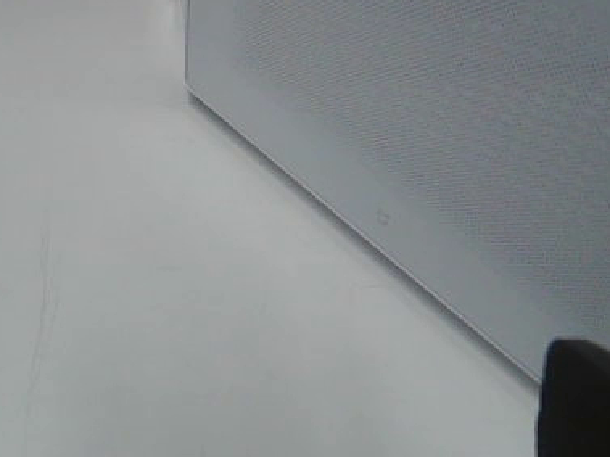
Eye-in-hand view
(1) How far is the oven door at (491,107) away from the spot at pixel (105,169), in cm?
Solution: 26 centimetres
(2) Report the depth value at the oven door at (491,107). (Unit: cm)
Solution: 37 centimetres
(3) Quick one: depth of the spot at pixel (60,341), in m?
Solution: 0.43 metres
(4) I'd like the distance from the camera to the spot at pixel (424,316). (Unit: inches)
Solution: 19 inches
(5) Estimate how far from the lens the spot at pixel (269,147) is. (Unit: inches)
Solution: 21 inches
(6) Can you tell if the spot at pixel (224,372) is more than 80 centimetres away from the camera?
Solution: no
